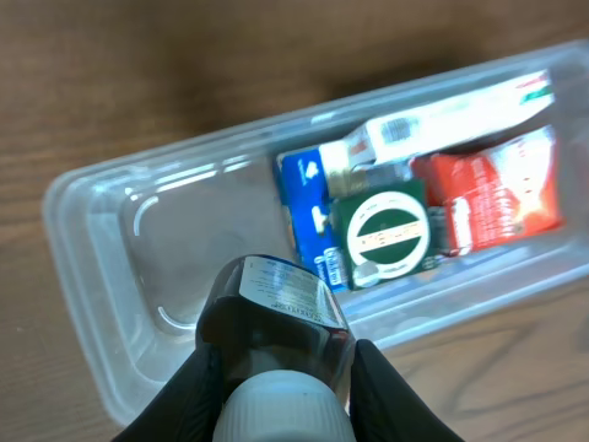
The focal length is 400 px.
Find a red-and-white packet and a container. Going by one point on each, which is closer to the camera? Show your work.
Red-and-white packet: at (491, 184), depth ≈ 25.3 cm
Container: at (156, 214), depth ≈ 28.9 cm
Comparison: 25.3 < 28.9
Closer: red-and-white packet
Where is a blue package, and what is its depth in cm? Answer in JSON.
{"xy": [303, 179], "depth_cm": 27.2}
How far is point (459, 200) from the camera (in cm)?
25.2
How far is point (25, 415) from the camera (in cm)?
28.0
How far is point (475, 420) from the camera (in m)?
0.333
